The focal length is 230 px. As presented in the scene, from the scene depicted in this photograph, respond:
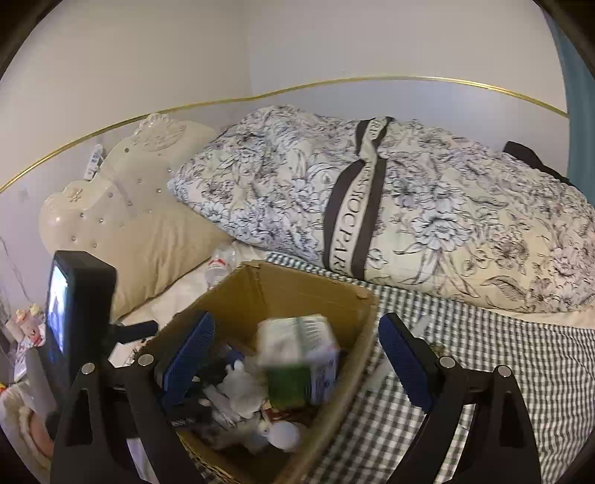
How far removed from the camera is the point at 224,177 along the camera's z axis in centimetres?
70.6

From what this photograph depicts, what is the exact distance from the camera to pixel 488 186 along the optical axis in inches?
16.77

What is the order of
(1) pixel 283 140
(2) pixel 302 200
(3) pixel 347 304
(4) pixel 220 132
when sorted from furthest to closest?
1. (4) pixel 220 132
2. (1) pixel 283 140
3. (2) pixel 302 200
4. (3) pixel 347 304

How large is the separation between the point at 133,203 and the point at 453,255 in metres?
1.267

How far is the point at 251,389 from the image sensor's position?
0.254m

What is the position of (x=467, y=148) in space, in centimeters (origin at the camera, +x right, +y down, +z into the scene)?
(54.9, -32.9, 53.7)

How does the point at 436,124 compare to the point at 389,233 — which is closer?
the point at 389,233

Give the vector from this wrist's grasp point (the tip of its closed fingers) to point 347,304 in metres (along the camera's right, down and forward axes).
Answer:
(0.069, 0.039, 0.182)

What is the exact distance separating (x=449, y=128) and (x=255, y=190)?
3.180 ft

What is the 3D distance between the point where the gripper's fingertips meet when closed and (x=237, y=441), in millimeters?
246

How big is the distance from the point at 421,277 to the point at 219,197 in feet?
1.945

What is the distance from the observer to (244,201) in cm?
65.9

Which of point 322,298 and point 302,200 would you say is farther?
point 302,200

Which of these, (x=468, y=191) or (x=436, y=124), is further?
(x=436, y=124)

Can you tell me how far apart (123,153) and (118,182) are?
0.157 meters

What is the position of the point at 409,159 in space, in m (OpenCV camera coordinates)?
(0.332, -0.268, 0.582)

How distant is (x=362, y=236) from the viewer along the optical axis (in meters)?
0.488

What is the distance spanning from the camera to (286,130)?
2.325ft

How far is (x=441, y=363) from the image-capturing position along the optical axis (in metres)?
0.071

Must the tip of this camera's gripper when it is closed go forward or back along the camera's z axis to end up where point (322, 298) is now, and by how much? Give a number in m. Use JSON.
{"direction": "forward", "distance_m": 0.202}

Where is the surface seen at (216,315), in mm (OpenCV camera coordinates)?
(-125, 101, 333)

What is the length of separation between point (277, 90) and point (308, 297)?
5.002 feet

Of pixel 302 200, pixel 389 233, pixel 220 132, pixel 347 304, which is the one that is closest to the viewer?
pixel 347 304

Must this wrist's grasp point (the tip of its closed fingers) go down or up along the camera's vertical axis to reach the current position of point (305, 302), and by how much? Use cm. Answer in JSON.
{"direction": "down", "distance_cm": 4.5}

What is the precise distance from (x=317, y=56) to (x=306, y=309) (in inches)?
56.40

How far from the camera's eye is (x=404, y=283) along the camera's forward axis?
0.436 meters

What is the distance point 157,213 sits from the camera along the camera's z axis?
662 millimetres
